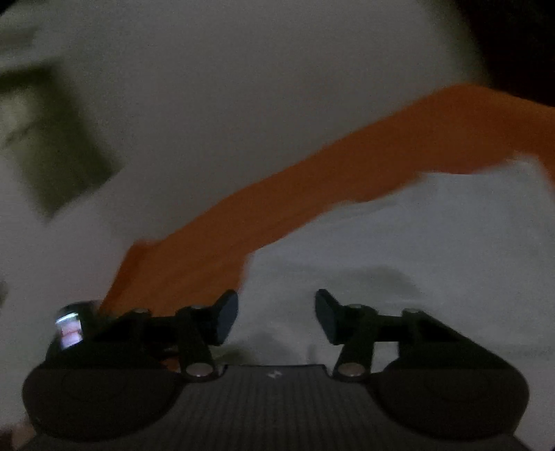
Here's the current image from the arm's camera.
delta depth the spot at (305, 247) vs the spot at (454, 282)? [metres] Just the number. 0.203
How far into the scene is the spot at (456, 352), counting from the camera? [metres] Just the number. 0.052
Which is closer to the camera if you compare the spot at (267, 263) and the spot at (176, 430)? spot at (176, 430)
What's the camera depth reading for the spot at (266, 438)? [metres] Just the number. 0.035
